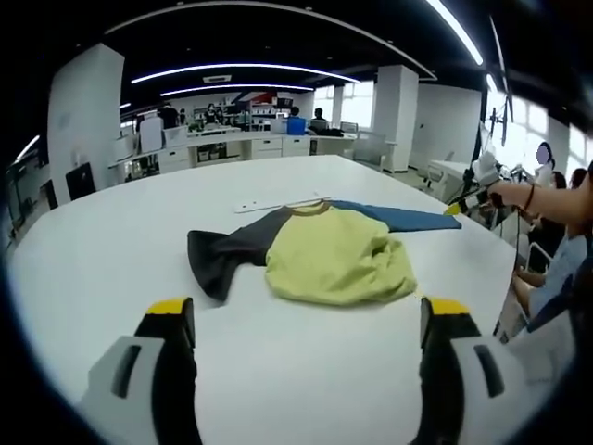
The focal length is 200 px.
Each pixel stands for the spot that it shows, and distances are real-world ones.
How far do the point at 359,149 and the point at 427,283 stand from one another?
287.0cm

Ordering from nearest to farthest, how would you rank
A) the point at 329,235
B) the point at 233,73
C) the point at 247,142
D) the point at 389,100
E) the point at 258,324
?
the point at 258,324, the point at 329,235, the point at 247,142, the point at 389,100, the point at 233,73

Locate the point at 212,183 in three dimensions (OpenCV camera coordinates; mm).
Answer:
(-362, -139, 695)

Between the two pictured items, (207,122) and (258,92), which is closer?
(207,122)

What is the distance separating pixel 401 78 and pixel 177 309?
469.4 cm

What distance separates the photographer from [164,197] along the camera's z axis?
583 millimetres

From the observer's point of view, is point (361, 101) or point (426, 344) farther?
point (361, 101)

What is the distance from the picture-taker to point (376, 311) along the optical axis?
25.5 cm

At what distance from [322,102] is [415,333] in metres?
6.869

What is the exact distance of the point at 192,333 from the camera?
0.261 ft

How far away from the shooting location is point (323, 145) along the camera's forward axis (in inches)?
137.56

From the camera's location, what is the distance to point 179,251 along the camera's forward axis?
343mm

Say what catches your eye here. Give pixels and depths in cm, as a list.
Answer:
- white table [139, 222]: 42.2 cm
- dark grey sleeve [222, 256]: 31.7 cm
- blue template mat [408, 216]: 51.7 cm
- thin white strip [268, 202]: 55.7 cm
- yellow-green shirt [335, 260]: 34.5 cm

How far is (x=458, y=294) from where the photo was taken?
26.3 centimetres

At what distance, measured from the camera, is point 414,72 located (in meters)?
3.023

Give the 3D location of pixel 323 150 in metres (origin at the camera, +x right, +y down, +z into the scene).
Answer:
(0.349, -1.289, 3.551)

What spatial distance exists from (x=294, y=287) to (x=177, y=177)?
0.826 metres

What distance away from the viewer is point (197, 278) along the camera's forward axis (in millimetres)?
251
